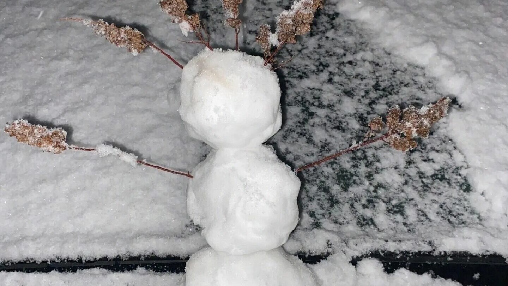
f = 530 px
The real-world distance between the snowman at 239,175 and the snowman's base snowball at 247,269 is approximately four inches.
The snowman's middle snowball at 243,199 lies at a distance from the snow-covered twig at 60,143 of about seven inches.
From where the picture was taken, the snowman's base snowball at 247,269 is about twenty-one inches away.
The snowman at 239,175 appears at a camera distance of twenty-one inches.
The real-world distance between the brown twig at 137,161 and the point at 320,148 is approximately nine inches.
